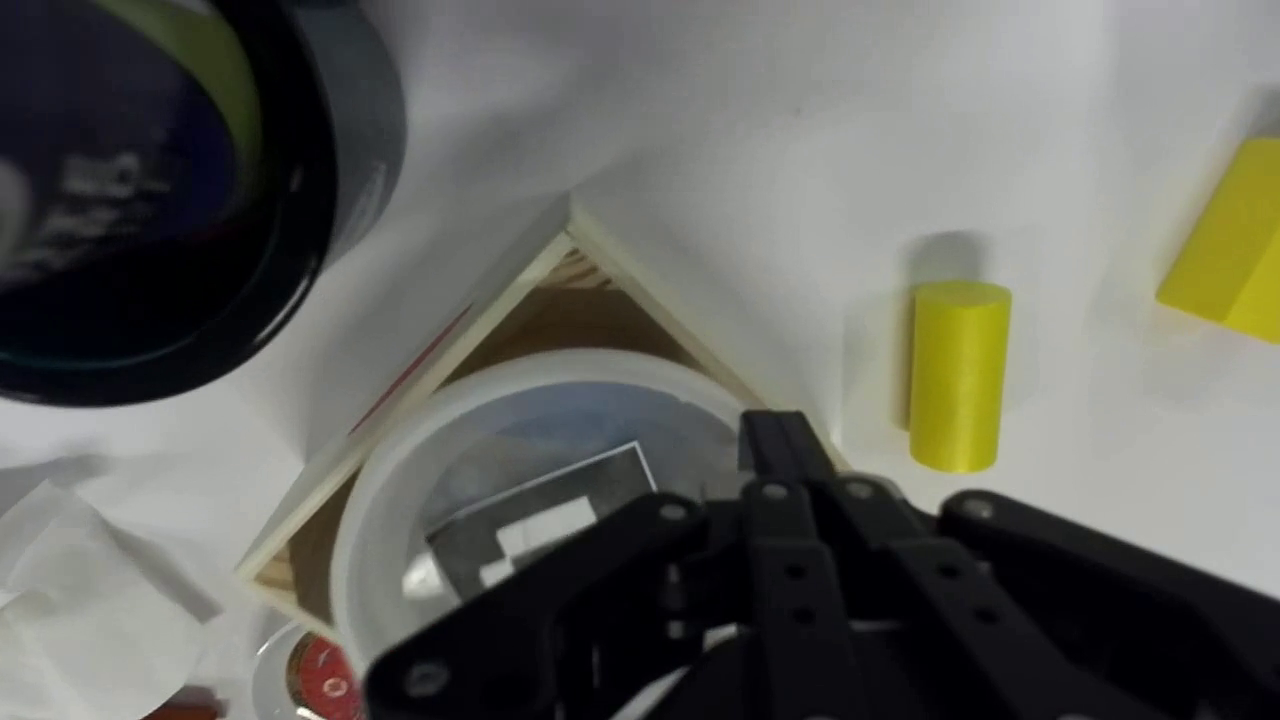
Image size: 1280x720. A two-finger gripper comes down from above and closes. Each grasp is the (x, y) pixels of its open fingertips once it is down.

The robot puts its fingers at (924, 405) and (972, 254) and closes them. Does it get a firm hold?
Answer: No

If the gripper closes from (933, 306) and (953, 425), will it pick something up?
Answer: No

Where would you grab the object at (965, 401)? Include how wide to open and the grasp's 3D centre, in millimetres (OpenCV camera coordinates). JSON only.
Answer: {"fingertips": [[877, 374], [1009, 362]], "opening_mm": 49, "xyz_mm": [106, 1, 261]}

